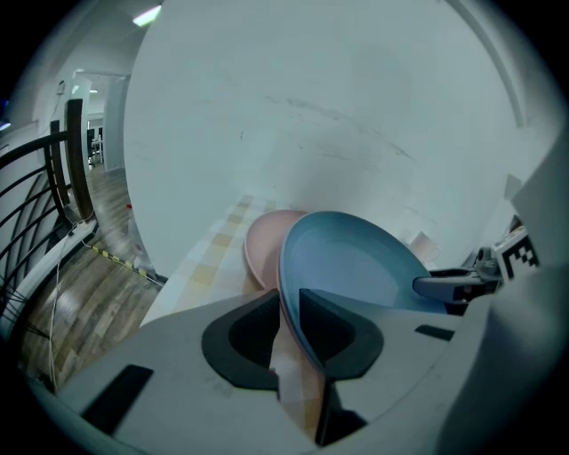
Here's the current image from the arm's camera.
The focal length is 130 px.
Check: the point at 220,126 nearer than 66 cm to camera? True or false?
True
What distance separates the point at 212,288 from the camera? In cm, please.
It's roughly 14.4 cm from the lens.
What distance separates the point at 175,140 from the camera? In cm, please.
The point at 175,140 sits about 29.8 cm away.
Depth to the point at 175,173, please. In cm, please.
It's roughly 35.0 cm from the lens.
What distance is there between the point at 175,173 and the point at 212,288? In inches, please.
About 16.7 in.
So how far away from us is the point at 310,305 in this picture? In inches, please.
I'd estimate 3.3 in.
